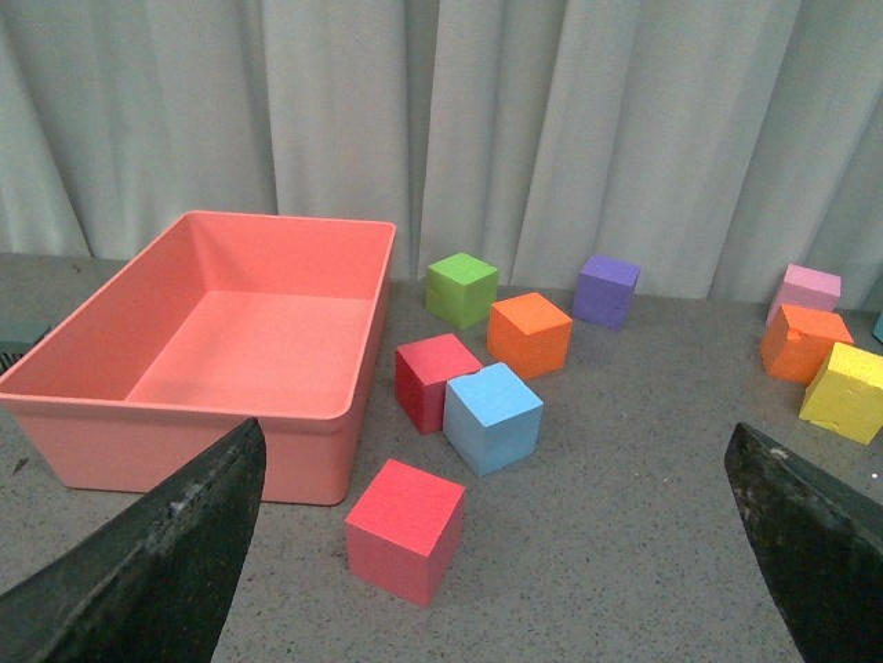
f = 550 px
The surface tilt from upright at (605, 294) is 5 deg.
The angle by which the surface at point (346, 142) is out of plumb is 1 deg.
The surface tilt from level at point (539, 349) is 88 deg.
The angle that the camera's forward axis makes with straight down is 58 deg.
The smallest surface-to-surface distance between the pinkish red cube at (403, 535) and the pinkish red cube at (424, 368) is 9.1 cm.
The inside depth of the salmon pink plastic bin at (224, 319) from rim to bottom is 9.8 cm.
